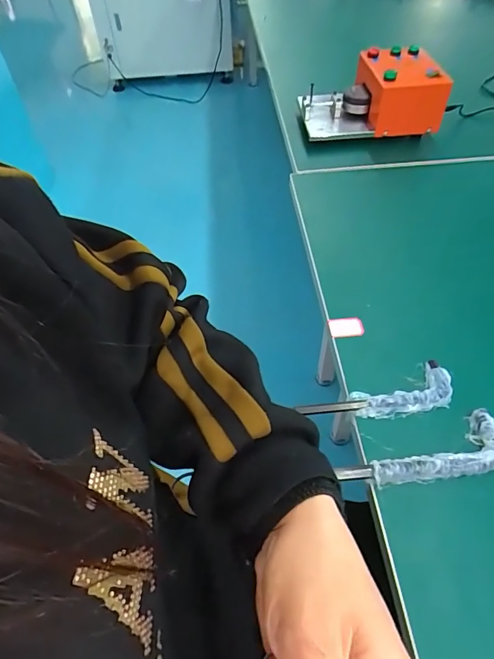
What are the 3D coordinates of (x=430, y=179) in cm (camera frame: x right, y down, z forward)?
(28.2, -23.0, 64.1)

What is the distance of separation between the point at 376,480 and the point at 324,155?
53.0 centimetres

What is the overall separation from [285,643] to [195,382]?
0.154m

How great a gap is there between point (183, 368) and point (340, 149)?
54.4 cm

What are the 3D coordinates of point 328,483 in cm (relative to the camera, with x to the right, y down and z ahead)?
(4.5, 8.4, 22.9)

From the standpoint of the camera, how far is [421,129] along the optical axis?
0.663 meters

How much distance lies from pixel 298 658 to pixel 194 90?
110.32 inches

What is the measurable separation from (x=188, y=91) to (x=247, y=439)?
280.1cm

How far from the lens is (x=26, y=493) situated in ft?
0.433

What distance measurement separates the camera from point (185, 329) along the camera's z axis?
0.291 meters

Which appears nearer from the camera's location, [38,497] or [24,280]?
[38,497]

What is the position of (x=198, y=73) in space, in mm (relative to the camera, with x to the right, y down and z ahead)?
(-279, -1485, 2427)

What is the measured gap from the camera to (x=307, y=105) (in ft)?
2.271

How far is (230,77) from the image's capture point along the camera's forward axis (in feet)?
8.122

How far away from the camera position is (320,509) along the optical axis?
213mm

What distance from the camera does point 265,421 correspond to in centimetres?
24.5

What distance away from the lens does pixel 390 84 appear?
2.043 feet

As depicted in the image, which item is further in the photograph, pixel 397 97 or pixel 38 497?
pixel 397 97

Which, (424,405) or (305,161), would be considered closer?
(424,405)

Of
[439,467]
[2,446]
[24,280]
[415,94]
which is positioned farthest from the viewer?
[415,94]

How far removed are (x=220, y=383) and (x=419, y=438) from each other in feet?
0.661

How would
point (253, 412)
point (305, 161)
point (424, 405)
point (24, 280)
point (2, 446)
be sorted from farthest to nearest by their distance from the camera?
point (305, 161)
point (424, 405)
point (253, 412)
point (24, 280)
point (2, 446)

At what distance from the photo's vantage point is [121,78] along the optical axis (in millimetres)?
2452
